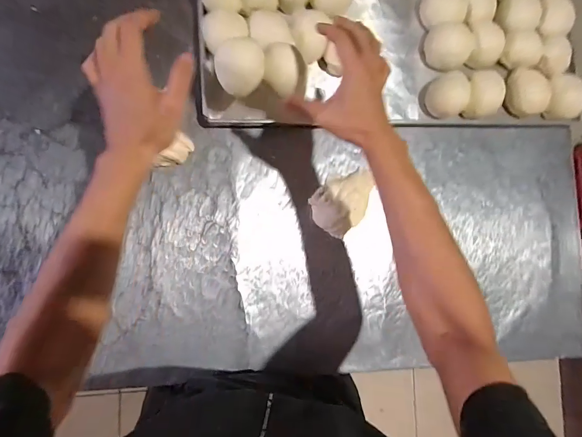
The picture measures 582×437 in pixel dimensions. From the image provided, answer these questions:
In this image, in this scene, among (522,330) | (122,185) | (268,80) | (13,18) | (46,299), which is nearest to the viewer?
(46,299)

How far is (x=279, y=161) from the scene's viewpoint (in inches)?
22.49

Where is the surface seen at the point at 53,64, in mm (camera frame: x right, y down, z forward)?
(-378, -245, 525)

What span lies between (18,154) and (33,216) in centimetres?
9.8

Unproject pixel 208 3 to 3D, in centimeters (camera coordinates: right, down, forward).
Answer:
(-13.6, -35.5, 54.4)

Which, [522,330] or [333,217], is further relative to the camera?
[522,330]

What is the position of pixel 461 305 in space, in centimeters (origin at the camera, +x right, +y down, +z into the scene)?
(16.7, 8.5, 32.2)

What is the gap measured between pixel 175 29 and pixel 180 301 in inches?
18.17

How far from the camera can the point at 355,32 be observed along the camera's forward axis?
0.389m

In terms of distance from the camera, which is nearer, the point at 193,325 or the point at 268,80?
the point at 268,80

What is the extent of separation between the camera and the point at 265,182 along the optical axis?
0.562 metres

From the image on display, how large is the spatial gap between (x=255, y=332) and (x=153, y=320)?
164mm

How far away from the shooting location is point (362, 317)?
57.3 centimetres

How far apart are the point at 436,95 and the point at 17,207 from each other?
71.1cm

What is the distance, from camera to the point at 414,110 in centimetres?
60.2

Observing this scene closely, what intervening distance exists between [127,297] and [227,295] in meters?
0.156

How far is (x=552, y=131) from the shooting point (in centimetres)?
65.2

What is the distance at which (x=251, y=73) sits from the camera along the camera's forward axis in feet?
1.475

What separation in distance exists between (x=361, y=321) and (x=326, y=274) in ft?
0.332

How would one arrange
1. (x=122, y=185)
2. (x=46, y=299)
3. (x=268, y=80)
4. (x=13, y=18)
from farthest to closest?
(x=13, y=18)
(x=268, y=80)
(x=122, y=185)
(x=46, y=299)

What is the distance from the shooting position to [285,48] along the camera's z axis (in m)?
0.453

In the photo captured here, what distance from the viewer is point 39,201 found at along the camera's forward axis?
0.515 metres

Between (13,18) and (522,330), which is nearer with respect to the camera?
(13,18)
